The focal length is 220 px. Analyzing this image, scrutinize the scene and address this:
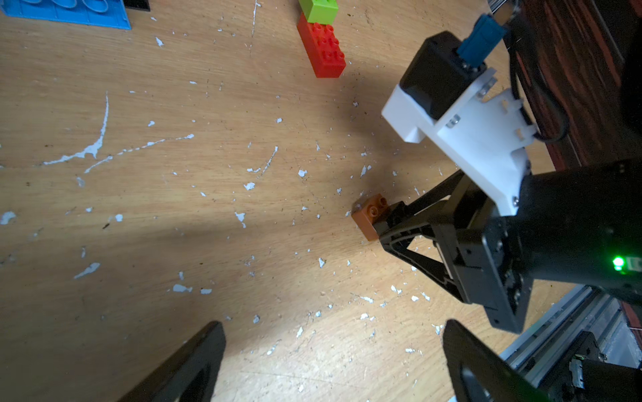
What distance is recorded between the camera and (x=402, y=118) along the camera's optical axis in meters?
0.130

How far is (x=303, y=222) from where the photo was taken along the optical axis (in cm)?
20.3

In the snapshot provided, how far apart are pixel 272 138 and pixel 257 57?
83mm

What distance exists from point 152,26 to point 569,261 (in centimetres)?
31.6

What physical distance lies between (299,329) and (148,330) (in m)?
0.099

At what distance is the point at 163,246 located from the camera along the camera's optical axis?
152 millimetres

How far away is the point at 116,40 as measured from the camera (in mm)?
170

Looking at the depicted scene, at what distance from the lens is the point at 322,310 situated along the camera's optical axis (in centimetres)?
19.1

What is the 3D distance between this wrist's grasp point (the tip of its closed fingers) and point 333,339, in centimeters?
11.0

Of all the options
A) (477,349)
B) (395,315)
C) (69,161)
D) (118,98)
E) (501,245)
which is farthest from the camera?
(395,315)

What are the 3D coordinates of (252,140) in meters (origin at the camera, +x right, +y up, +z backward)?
(-0.067, 0.052, -0.200)

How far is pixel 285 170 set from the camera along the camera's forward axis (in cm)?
20.7

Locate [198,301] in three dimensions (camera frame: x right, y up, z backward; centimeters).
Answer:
(-8.9, -6.3, -15.3)

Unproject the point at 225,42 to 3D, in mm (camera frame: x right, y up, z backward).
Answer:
(-97, 142, -211)

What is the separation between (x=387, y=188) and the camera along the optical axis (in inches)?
10.28

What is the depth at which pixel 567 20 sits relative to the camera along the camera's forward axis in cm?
50.6

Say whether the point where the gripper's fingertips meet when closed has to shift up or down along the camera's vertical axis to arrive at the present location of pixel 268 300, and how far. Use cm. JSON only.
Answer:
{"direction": "down", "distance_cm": 2.0}

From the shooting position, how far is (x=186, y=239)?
15.9cm

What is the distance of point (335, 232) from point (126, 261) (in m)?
0.153

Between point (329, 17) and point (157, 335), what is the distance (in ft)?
1.001

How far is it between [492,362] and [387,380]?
167 millimetres

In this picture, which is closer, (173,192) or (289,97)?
(173,192)

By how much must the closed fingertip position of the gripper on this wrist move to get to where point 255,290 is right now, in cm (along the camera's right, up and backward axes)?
(-5.5, -1.2, -7.6)

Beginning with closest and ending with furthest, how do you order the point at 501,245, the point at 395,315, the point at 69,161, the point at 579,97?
the point at 501,245
the point at 69,161
the point at 395,315
the point at 579,97

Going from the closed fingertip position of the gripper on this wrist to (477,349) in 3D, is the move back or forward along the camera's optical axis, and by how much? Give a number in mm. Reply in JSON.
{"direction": "back", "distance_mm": 20}

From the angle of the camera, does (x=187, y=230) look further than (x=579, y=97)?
No

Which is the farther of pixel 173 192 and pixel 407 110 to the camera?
pixel 173 192
